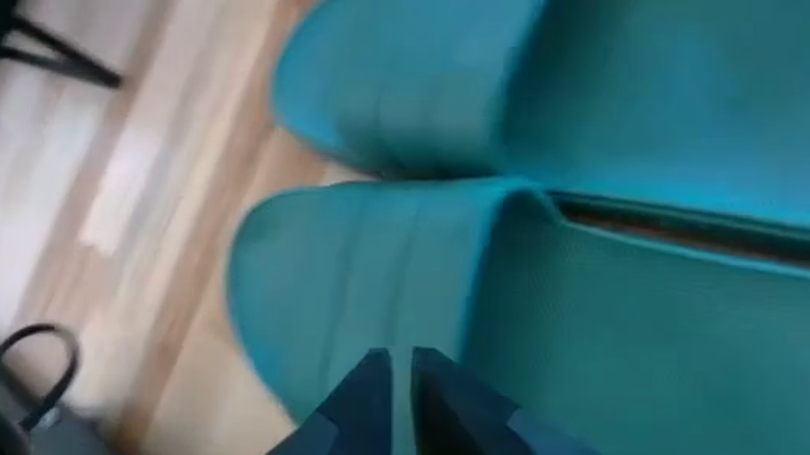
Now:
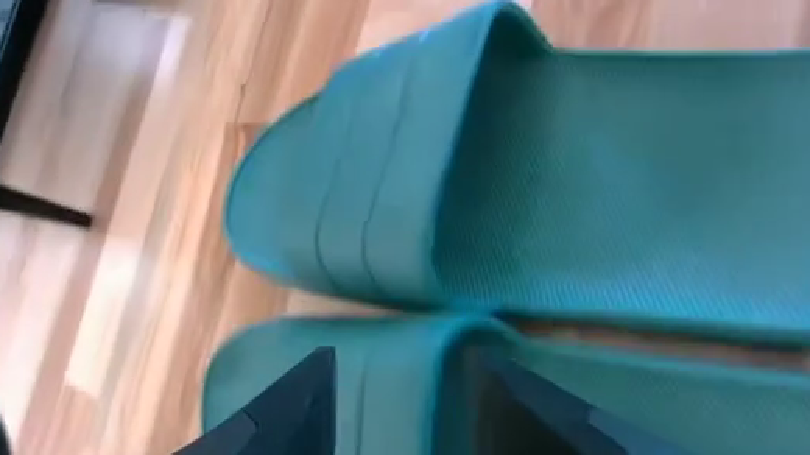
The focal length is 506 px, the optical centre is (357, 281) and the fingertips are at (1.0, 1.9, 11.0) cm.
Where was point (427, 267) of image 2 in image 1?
[490, 134]
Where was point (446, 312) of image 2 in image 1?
[500, 176]
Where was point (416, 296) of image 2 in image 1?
[474, 159]
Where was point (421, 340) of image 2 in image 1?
[473, 199]
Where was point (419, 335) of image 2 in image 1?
[472, 195]
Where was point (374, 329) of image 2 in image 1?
[424, 190]
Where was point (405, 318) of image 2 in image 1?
[457, 181]
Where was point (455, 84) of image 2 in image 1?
out of view
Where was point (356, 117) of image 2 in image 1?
out of view
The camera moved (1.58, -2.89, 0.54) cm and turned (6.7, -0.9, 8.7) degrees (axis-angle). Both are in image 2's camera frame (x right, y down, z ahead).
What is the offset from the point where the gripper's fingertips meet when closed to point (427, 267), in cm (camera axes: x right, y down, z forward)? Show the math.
In image 1: (490, 134)
Lens distortion: small
With the camera's turn undone = (490, 134) rotated by (-6.7, 0.9, -8.7) degrees = (476, 177)
Shift in y = 177 - 267 = -90 px
Pixels from centre = 177 - 281 = -104 px
Depth = (focal length * move down - pixels from centre * move ahead) / shift = (506 * (-2.89) - (-104) * 0.54) / (-90) = (-1462.34 - (-56.16)) / (-90) = -1406.18 / (-90) = 15.6 cm
Right of the camera = (x - centre x) * depth / focal length = (427 - 357) * 15.6 / 506 = 2.2 cm
Down from the camera = (y - centre y) * depth / focal length = (267 - 281) * 15.6 / 506 = -0.4 cm
From the fingertips = (right, down, depth) - fingertips = (2.2, -0.4, 15.6) - (1.0, 1.9, 11.0) = (1.2, -2.3, 4.6) cm
If I closed now, would that point be between the fingertips? no
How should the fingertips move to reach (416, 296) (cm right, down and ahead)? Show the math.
In image 1: (474, 159)
Lens distortion: small
With the camera's turn undone = (474, 159) rotated by (-6.7, 0.9, -8.7) degrees = (465, 203)
Shift in y = 203 - 296 = -93 px
Pixels from centre = 203 - 281 = -78 px
Depth = (focal length * move down - pixels from centre * move ahead) / shift = (506 * (-2.89) - (-78) * 0.54) / (-93) = (-1462.34 - (-42.12)) / (-93) = -1420.22 / (-93) = 15.3 cm
Right of the camera = (x - centre x) * depth / focal length = (416 - 357) * 15.3 / 506 = 1.8 cm
Down from the camera = (y - centre y) * depth / focal length = (296 - 281) * 15.3 / 506 = 0.5 cm
From the fingertips = (right, down, depth) - fingertips = (1.8, 0.5, 15.3) - (1.0, 1.9, 11.0) = (0.8, -1.4, 4.3) cm
If I closed now, would that point be between the fingertips? no
